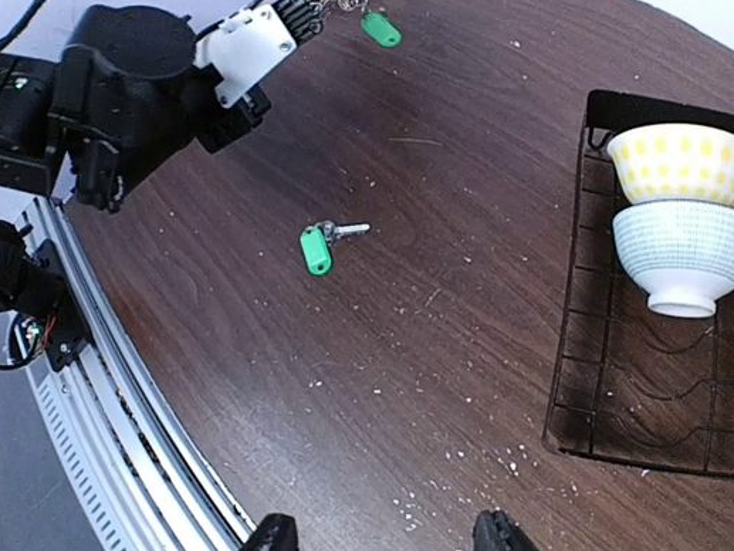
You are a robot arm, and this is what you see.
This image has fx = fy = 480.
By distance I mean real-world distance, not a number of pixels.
Straight-line distance, pixel (x=142, y=486) to pixel (x=119, y=33)? Going straight from pixel (x=142, y=486) to pixel (x=119, y=33) covers 0.389 m.
What's the camera's distance to pixel (x=636, y=386)? As far as I can tell, pixel (x=636, y=386) is 0.313 m from the camera.
Which is the far one, pixel (x=119, y=33) or pixel (x=374, y=128)? Of pixel (x=119, y=33) and pixel (x=374, y=128), the one sitting further away is pixel (x=374, y=128).
